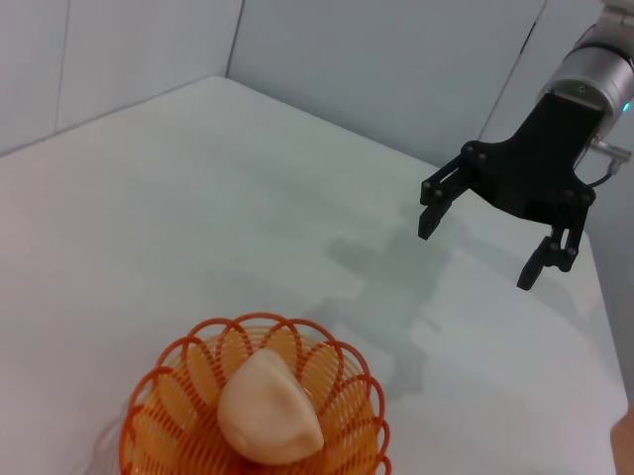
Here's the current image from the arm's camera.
Question: please estimate depth for the spot at pixel [317, 427]
In mm, please.
Answer: 319

Question: Distance of the spot at pixel [19, 202] relative to the pastry at [267, 411]? In mm, please.
Answer: 296

Question: What distance is the spot at pixel [406, 108] from the camera at? In mm, please.
Answer: 855

Question: checking depth order, the pastry at [267, 411] or the spot at pixel [42, 363] nearer the camera?
Answer: pastry at [267, 411]

Question: Find the distance between the basket at [168, 395] and the camera. In mm, please.
Answer: 327

Question: Does the spot at pixel [538, 195] appear closer to the camera than the spot at pixel [19, 202] in this picture?
Answer: Yes.

